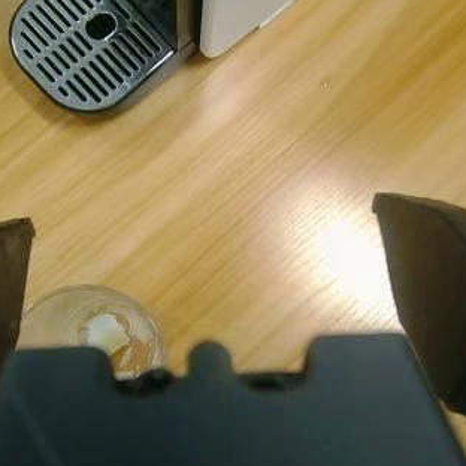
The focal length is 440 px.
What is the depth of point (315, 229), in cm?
28.7
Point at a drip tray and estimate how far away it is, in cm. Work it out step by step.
Pixel: (84, 44)
Edge pixels: (38, 85), (127, 1)
Apparent size = sqrt((127 - 38)^2 + (85 - 1)^2) = 122 px
Physical size: about 7.4 cm
Distance = focal length * physical size / apparent size = 440 * 7.4 / 122 = 26.7 cm
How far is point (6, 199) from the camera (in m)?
0.278
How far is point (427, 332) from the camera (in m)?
0.095
